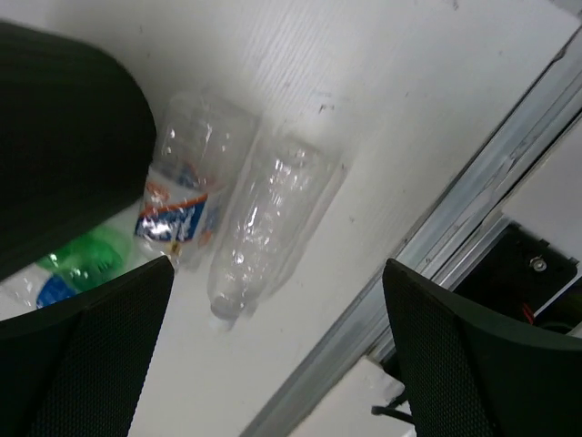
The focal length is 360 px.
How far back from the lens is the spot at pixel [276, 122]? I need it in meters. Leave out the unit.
0.33
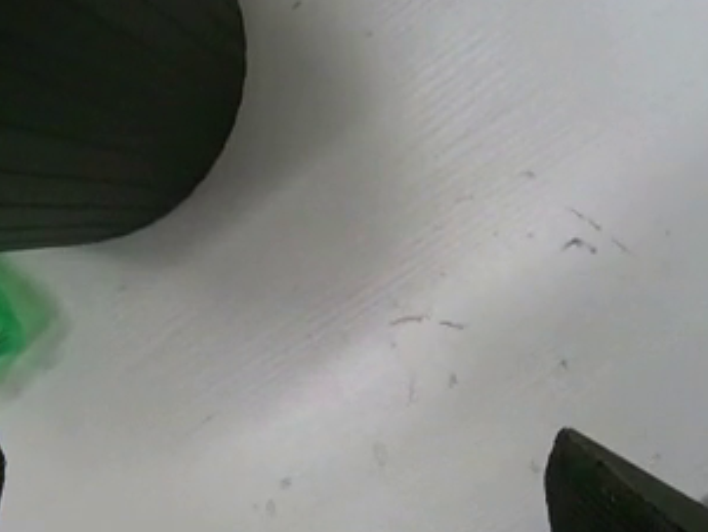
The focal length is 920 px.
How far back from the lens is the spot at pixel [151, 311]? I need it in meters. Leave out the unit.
0.47
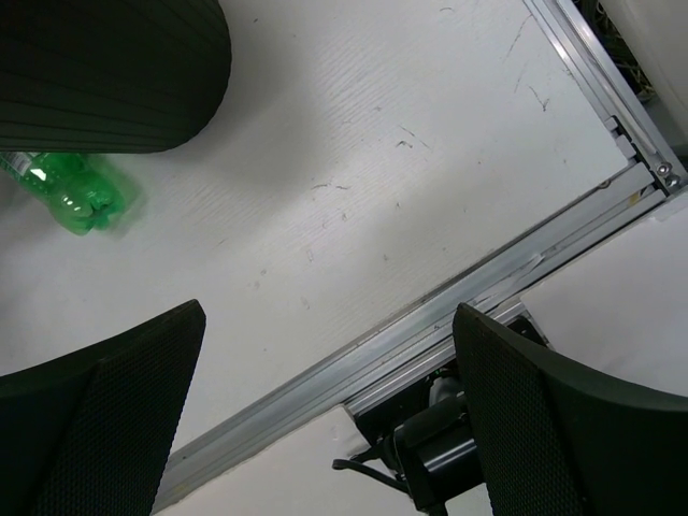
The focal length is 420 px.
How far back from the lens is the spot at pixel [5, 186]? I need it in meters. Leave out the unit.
0.45
